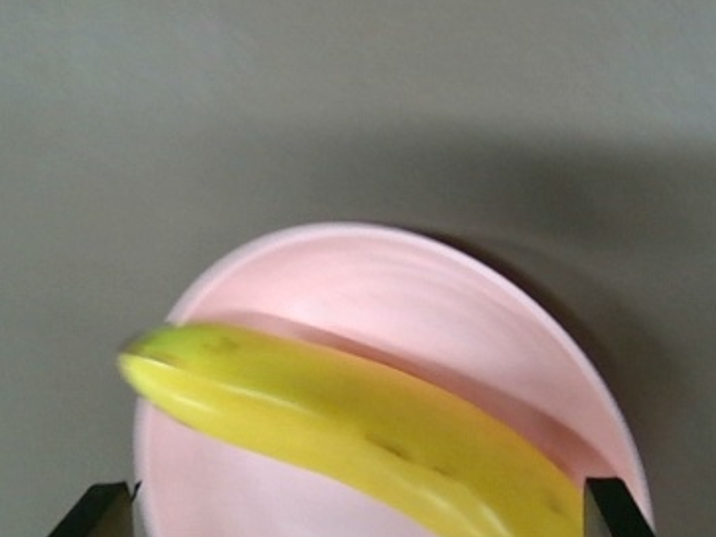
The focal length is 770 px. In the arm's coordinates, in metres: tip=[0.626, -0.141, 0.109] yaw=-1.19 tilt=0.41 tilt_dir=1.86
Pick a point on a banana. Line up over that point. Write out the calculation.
Banana: pixel (365, 431)
Spot straight below the gripper: (496, 366)
Error right in the picture ≈ -0.038 m
Error up in the picture ≈ -0.020 m
Picture right, in the arm's axes = (cos(yaw), sin(yaw)) = (cos(-1.19), sin(-1.19)) = (0.372, -0.928)
Picture up, in the arm's axes = (-sin(yaw), cos(yaw)) = (0.928, 0.372)
Move = error right × picture right + error up × picture up = -0.038 × (0.372, -0.928) + (-0.020) × (0.928, 0.372) = (-0.033, 0.028) m
Target = tip + move = (0.626, -0.141) + (-0.033, 0.028) = (0.593, -0.113) m
Distance to move = √((-0.033)² + 0.028²) = 0.043 m
Lined up before moving (within 0.02 m)? 0.043 ≥ 0.02, so no
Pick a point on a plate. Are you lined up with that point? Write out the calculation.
Plate: pixel (365, 283)
Spot straight below the gripper: (496, 366)
Error right in the picture ≈ -0.049 m
Error up in the picture ≈ 0.026 m
Picture right, in the arm's axes = (cos(yaw), sin(yaw)) = (cos(-1.19), sin(-1.19)) = (0.372, -0.928)
Picture up, in the arm's axes = (-sin(yaw), cos(yaw)) = (0.928, 0.372)
Move = error right × picture right + error up × picture up = -0.049 × (0.372, -0.928) + 0.026 × (0.928, 0.372) = (0.006, 0.055) m
Target = tip + move = (0.626, -0.141) + (0.006, 0.055) = (0.632, -0.086) m
Distance to move = √(0.006² + 0.055²) = 0.055 m
Lined up (within 0.02 m)? 0.055 ≥ 0.02, so no
